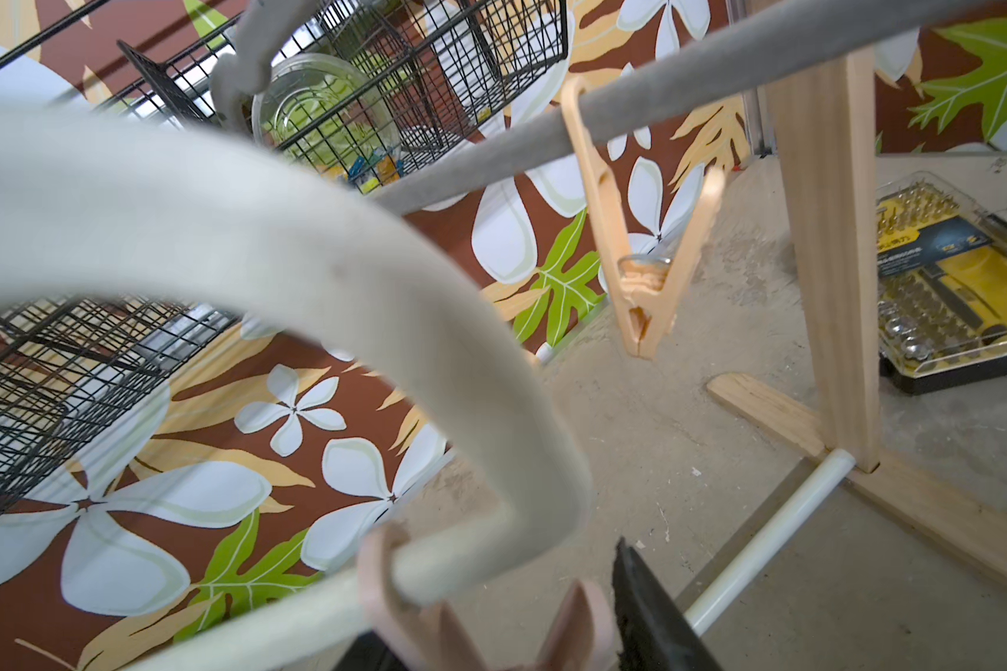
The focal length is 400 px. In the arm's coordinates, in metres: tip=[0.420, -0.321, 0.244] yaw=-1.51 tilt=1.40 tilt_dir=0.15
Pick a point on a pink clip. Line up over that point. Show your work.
Pink clip: at (438, 625)
Going straight down, the gripper lands: below the picture
Offset right in the picture: about 0.000 m
Offset up in the picture: about -0.020 m, ignoring height (the point only appears above the landing spot because of the viewpoint)
Picture right, in the arm's axes = (cos(yaw), sin(yaw)) = (cos(-1.51), sin(-1.51)) = (0.061, -0.998)
Picture up, in the arm's axes = (-sin(yaw), cos(yaw)) = (0.998, 0.061)
Move = offset right * picture right + offset up * picture up = 0.000 * (0.061, -0.998) + (-0.020) * (0.998, 0.061) = (-0.020, -0.001) m
Goal = tip + move = (0.420, -0.321) + (-0.020, -0.001) = (0.400, -0.322) m
Distance to move = sqrt((-0.020)^2 + (-0.001)^2) = 0.02002 m
Already lined up (within 0.02 m)? 0.02002 >= 0.02, so no
